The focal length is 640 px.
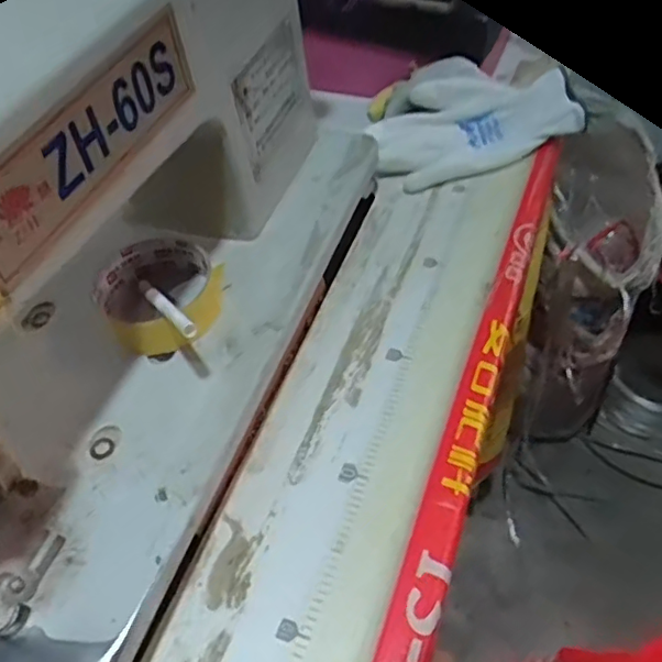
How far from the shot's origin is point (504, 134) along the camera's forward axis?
1.983 feet

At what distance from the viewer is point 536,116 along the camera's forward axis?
0.601 meters

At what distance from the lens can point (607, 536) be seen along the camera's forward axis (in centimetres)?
117.8

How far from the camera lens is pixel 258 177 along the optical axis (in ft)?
1.562

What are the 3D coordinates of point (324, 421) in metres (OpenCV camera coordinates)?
(-0.004, 0.062, 0.442)

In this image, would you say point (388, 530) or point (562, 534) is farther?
point (562, 534)

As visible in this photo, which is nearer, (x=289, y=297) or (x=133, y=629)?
(x=133, y=629)

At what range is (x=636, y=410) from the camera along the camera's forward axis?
49.44 inches

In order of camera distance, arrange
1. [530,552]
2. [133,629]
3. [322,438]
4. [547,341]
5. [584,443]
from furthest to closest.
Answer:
[584,443], [530,552], [547,341], [322,438], [133,629]

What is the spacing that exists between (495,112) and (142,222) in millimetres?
356

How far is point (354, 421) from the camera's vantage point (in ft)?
1.444

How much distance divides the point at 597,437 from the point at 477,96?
89.2cm

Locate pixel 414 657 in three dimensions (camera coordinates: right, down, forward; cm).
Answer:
(4.4, 17.2, 34.1)

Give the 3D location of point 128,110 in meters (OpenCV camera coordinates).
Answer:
(-0.101, -0.110, 0.322)

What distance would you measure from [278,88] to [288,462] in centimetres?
27.1

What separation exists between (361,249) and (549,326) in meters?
0.426

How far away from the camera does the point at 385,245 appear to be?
556 mm

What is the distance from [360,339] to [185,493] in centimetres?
18.7

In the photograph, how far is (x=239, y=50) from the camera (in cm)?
41.2

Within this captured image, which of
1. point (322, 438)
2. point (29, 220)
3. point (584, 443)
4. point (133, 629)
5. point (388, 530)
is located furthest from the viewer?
point (584, 443)

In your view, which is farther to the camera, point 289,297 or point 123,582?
point 289,297

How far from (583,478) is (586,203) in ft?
2.036

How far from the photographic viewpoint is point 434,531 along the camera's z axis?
1.256 feet
